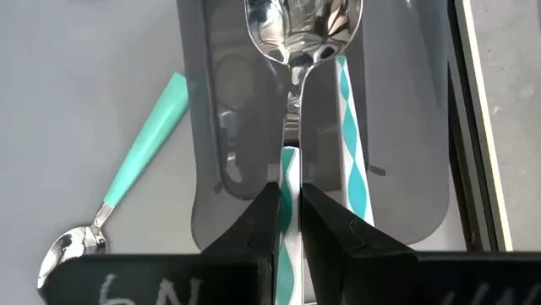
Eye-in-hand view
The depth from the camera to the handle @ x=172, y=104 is 19.9 centimeters.
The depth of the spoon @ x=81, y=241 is 20.8 centimeters.
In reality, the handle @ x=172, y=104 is 1.8 centimeters wide.
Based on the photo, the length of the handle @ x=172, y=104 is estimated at 10.9 centimeters.
